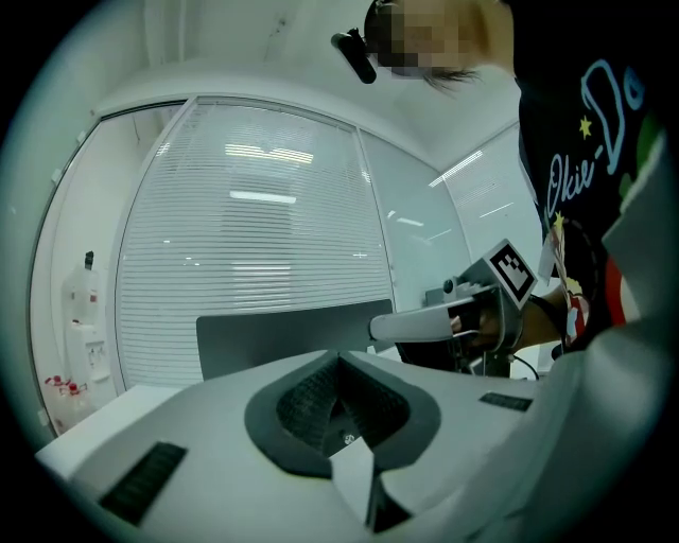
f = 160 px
**Question:** depth of pixel (396, 323)
I need it in mm. Roughly is fine. Just the number.
**Answer:** 128

**Question:** depth of pixel (467, 255)
I need it in mm. Roughly is fine. Just the number.
**Answer:** 1286

**Question:** depth of pixel (275, 141)
I need it in mm. Roughly is fine. Just the number.
**Answer:** 661

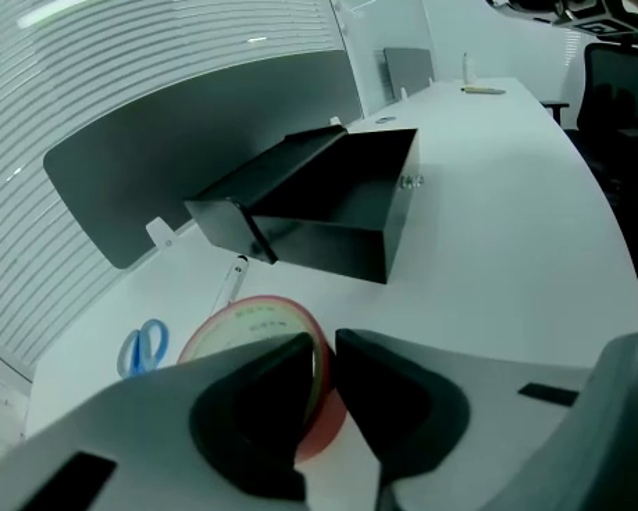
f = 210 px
**Question:** depth of pixel (402, 333)
I need it in mm. Roughly is fine. Just the number.
**Answer:** 130

**Question:** depth of pixel (270, 275)
I need it in mm. Roughly is fine. Just the number.
**Answer:** 206

**Question:** depth of pixel (136, 254)
I need it in mm. Roughly is fine. Just the number.
**Answer:** 294

